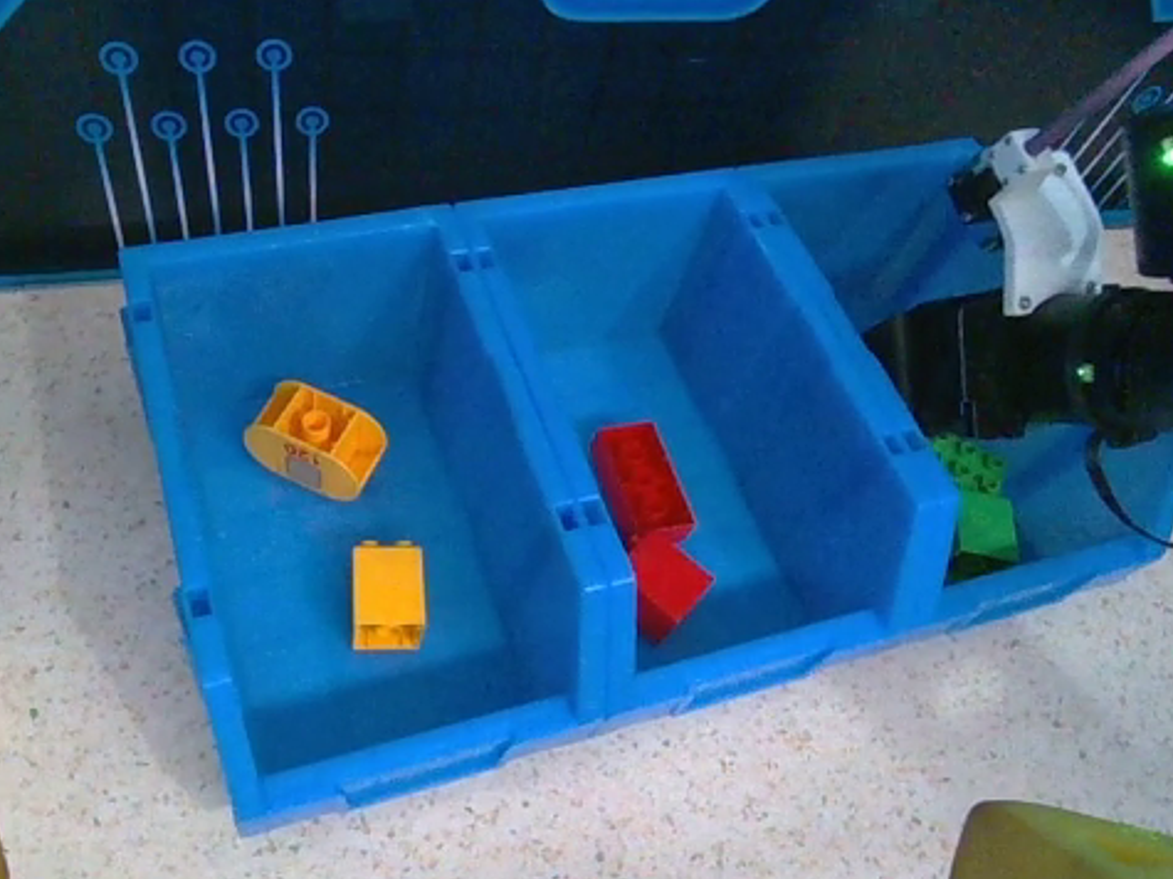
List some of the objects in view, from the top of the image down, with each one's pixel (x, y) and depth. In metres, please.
1. blue plastic bin: [690, 307], 0.532 m
2. blue plastic bin: [381, 314], 0.481 m
3. yellow toy brick: [312, 438], 0.462 m
4. red toy brick: [643, 495], 0.488 m
5. green toy brick: [986, 522], 0.494 m
6. yellow toy brick: [388, 581], 0.437 m
7. red toy brick: [670, 583], 0.454 m

